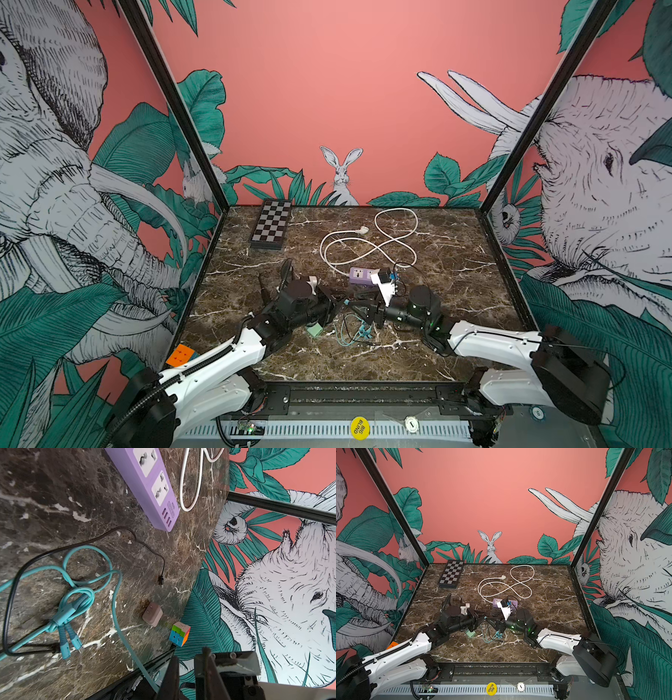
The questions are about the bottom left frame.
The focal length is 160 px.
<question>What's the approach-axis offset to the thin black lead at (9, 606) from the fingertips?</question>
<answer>4.3cm.</answer>
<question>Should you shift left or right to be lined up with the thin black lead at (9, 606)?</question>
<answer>From what I can see, left.</answer>
